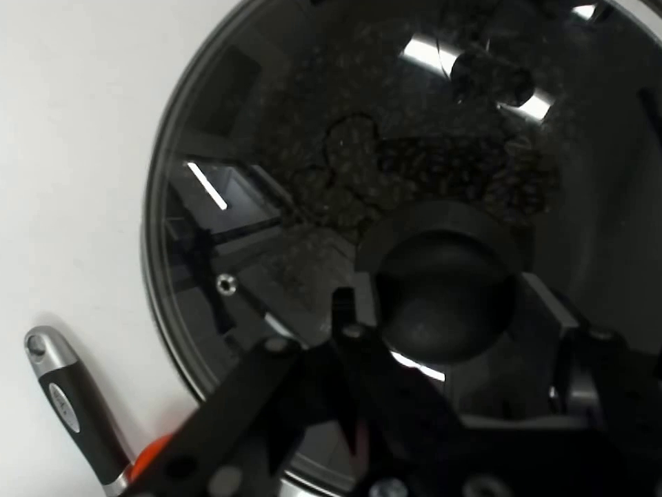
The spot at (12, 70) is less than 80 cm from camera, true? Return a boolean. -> true
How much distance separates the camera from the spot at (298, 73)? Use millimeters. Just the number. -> 284
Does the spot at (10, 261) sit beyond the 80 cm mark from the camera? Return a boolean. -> false
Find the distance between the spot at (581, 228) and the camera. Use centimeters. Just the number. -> 26.6
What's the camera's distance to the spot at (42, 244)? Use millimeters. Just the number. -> 353
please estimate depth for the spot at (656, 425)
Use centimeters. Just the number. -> 8.7
